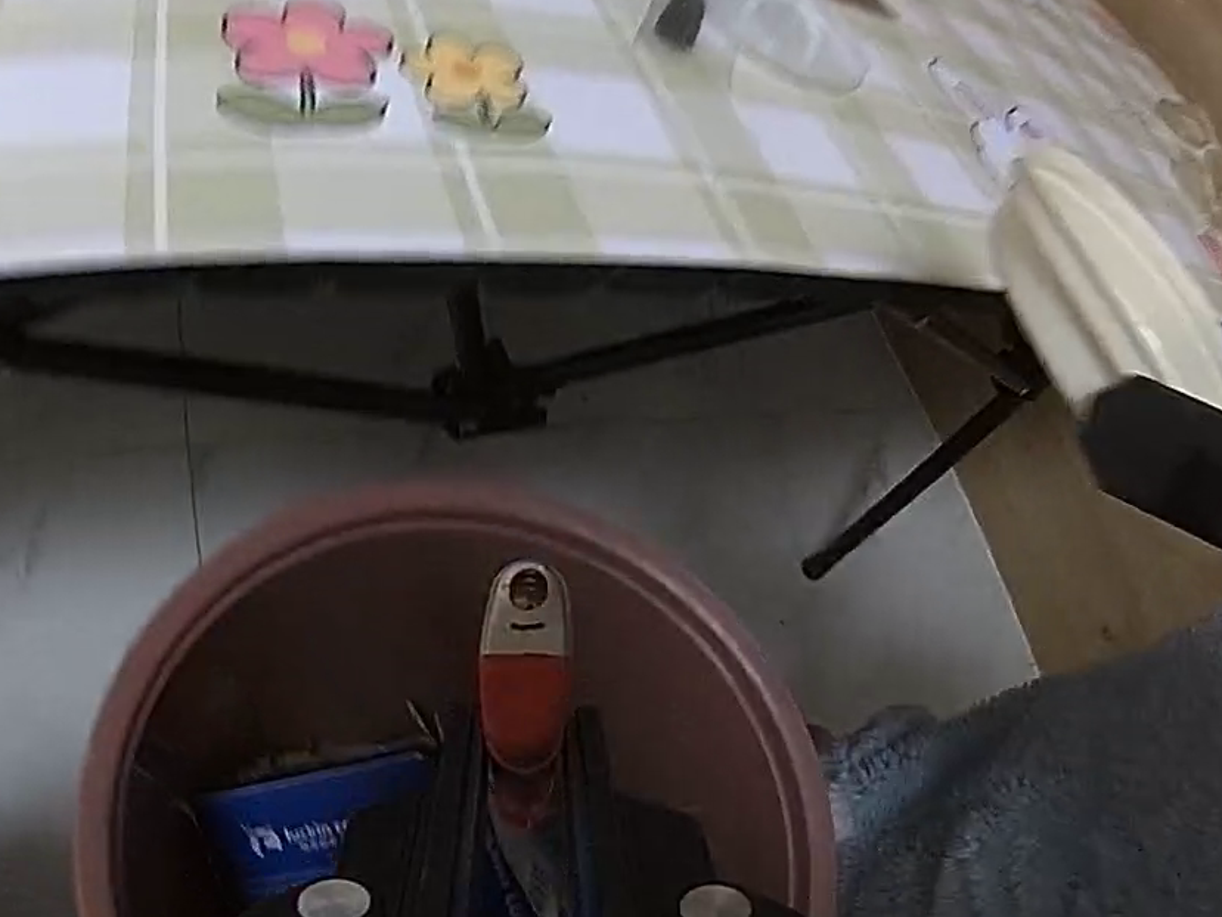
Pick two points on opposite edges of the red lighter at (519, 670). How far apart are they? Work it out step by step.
Real span ≈ 1.3 cm
Endpoints: (477, 670), (571, 670)
Apparent span = 571 - 477 = 94 px
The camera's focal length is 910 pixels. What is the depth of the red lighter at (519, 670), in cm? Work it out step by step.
Depth = focal length × real span / apparent span = 910 × 1.3 / 94 = 12.6 cm
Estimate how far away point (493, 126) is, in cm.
19.8
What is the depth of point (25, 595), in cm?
57.5
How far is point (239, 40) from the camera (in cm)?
18.8
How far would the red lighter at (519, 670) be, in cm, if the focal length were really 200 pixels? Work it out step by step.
Depth = focal length × real span / apparent span = 200 × 1.3 / 94 = 2.8 cm
